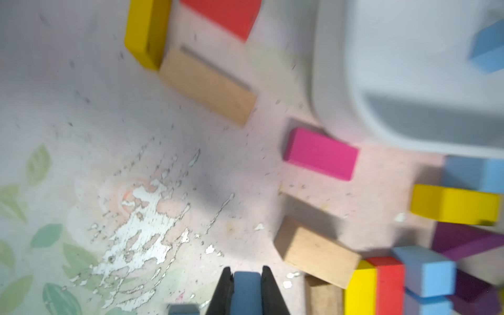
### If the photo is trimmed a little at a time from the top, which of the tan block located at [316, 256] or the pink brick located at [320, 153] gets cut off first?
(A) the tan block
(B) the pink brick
B

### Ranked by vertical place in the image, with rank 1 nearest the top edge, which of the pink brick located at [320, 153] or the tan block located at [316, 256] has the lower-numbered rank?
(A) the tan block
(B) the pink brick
B

